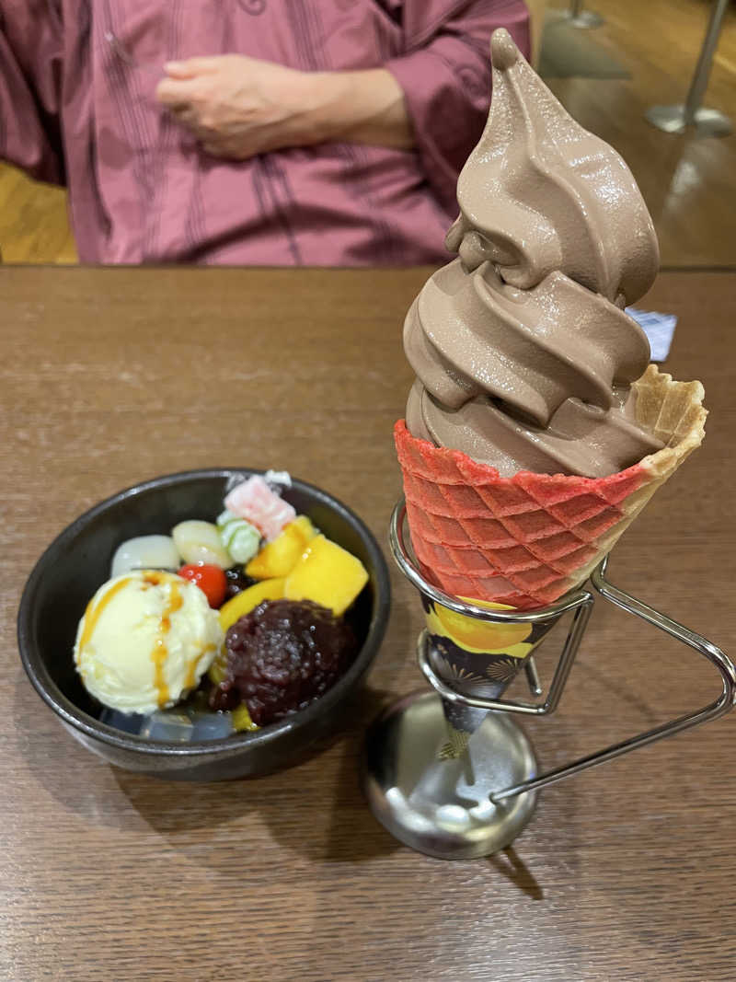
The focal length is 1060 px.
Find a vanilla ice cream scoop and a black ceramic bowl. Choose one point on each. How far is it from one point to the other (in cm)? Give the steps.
Vanilla ice cream scoop: at (146, 641), depth ≈ 35.3 cm
Black ceramic bowl: at (91, 568), depth ≈ 38.7 cm
Difference across the image ≈ 3.5 cm
Depth difference = 38.7 - 35.3 = 3.4 cm
Straight-line distance = √(difference across the image² + depth difference²) = √(3.5² + 3.4²) = 4.9 cm
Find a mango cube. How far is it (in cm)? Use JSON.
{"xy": [326, 575], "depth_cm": 38.0}
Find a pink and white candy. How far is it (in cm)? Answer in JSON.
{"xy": [260, 507], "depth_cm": 40.1}
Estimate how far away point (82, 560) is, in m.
0.382
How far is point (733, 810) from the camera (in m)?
0.355
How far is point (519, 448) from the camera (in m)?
0.277
